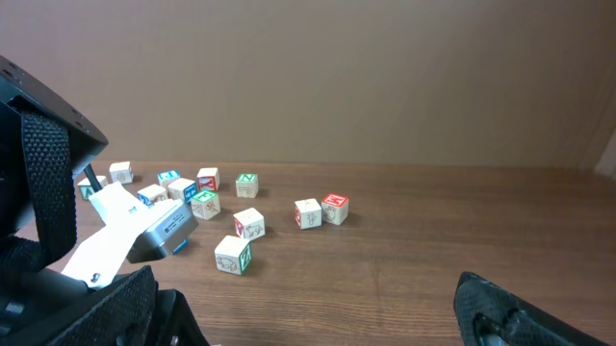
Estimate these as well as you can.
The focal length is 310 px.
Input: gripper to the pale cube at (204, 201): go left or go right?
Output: left
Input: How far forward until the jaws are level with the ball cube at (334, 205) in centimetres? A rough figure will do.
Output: 30
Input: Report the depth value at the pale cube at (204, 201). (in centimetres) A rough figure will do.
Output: 44
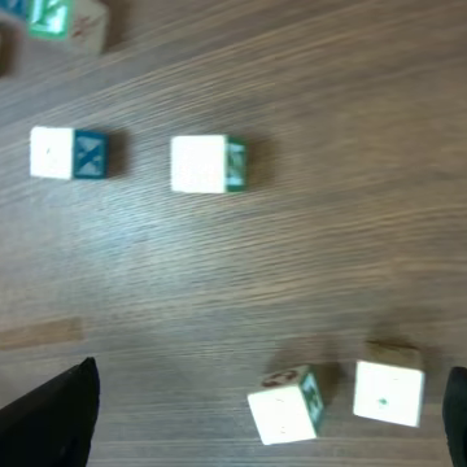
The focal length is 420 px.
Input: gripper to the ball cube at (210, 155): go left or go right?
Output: left
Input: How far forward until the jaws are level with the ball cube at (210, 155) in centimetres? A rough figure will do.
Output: 14
